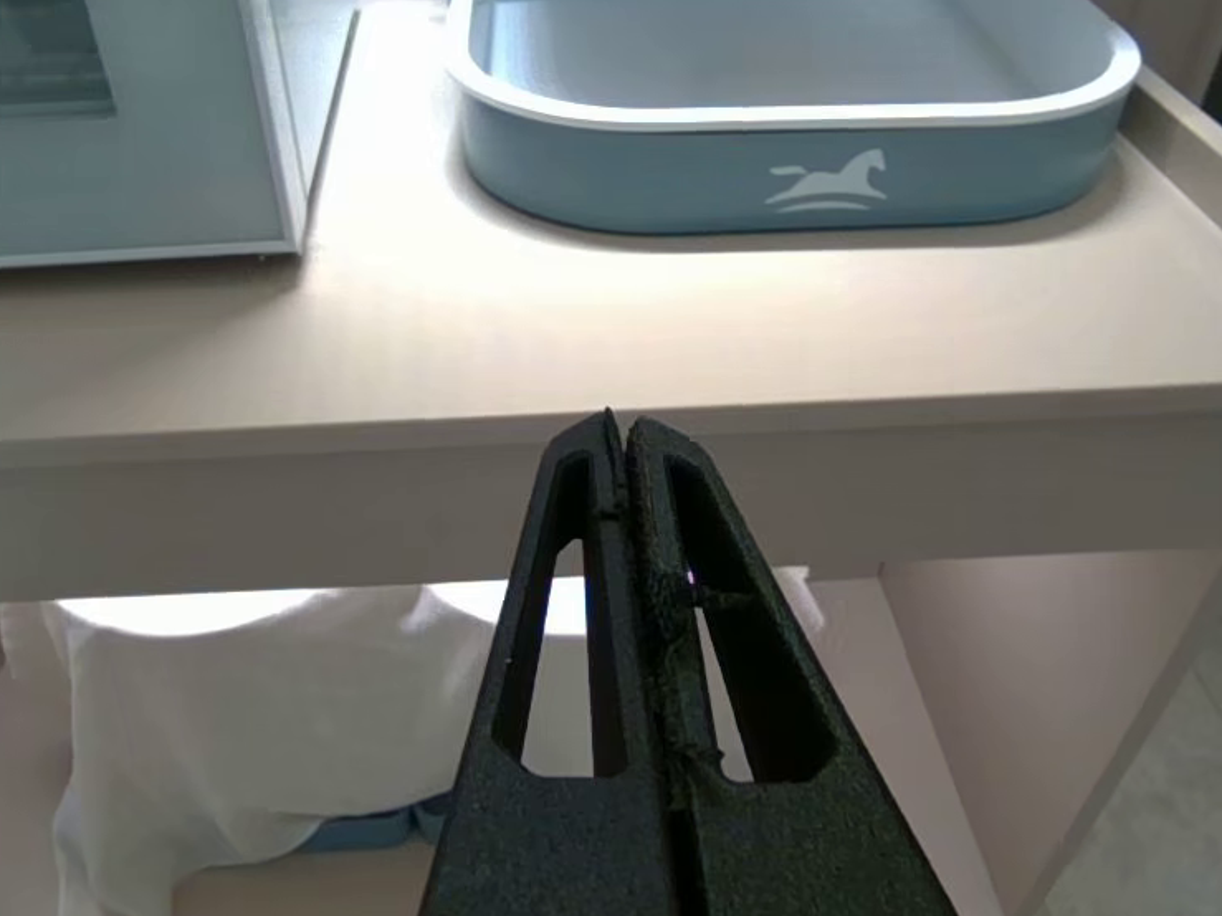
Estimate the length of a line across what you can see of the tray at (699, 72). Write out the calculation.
Real span ≈ 32.4 cm
Endpoints: (452, 72), (1138, 72)
Span in pixels = 1138 - 452 = 686 px
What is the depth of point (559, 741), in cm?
69.0
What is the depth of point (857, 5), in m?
0.717
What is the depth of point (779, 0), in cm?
72.2
